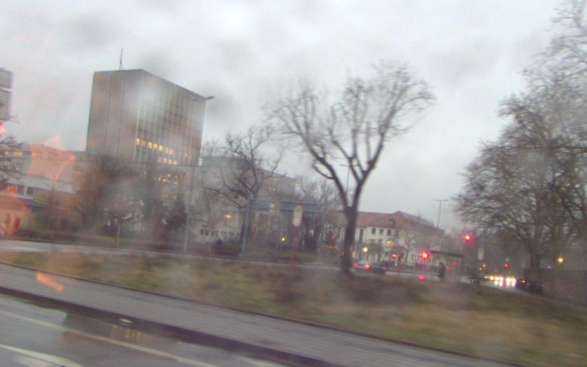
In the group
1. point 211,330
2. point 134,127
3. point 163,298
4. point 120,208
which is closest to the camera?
point 211,330

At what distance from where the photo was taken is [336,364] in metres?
9.00

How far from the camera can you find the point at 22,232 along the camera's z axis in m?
17.0

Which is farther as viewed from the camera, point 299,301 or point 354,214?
point 354,214

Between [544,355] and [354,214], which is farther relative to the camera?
[354,214]

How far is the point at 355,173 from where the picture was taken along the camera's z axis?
31038 mm

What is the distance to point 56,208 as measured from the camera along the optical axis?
57.2 ft

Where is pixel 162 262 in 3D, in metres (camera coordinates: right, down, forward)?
(-4.52, 2.64, 21.33)

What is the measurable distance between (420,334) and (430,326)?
888mm

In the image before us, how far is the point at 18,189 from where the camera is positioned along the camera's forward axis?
17030 mm

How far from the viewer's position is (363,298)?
1653cm

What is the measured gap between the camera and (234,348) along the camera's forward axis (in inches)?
385

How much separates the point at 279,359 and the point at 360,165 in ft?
77.9

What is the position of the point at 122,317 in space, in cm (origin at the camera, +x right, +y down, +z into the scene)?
(-315, 235, 1120)

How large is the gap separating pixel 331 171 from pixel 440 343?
19.7 metres

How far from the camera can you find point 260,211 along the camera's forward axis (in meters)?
78.4

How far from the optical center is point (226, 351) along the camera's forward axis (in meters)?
9.66

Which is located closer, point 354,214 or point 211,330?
point 211,330

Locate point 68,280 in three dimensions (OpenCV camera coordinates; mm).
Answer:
(-5787, 2384, 15740)

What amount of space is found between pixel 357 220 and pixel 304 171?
12.0 ft

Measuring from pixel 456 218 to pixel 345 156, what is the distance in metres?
30.1

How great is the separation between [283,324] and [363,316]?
2.31m

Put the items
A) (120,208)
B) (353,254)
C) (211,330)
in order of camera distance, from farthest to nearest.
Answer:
1. (120,208)
2. (353,254)
3. (211,330)
